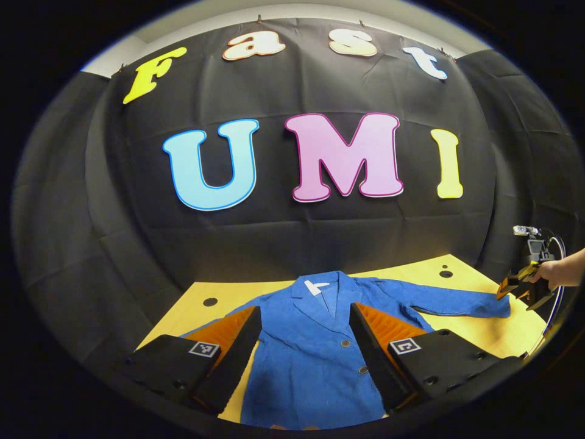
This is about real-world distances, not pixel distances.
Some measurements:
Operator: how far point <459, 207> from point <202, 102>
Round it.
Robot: Roughly 107 centimetres
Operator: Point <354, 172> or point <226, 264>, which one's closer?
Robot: Point <354, 172>
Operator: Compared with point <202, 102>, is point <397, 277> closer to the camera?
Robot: No
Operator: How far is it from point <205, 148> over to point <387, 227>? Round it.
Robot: Roughly 67 centimetres
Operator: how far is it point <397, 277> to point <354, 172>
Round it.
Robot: Roughly 45 centimetres
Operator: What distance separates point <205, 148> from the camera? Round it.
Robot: Roughly 53 centimetres
